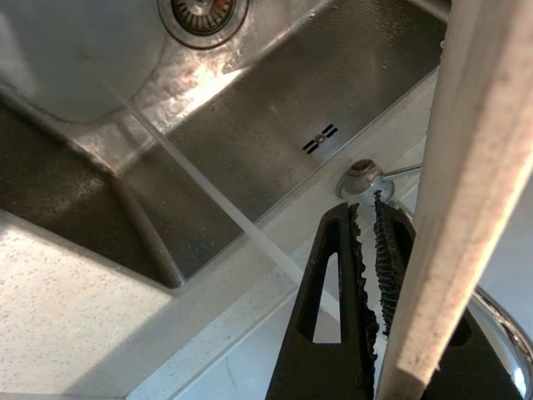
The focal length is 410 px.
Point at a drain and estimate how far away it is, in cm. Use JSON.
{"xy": [201, 21], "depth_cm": 50.8}
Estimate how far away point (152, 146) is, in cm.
56.3
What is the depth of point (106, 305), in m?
0.405
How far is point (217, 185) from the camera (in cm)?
52.9
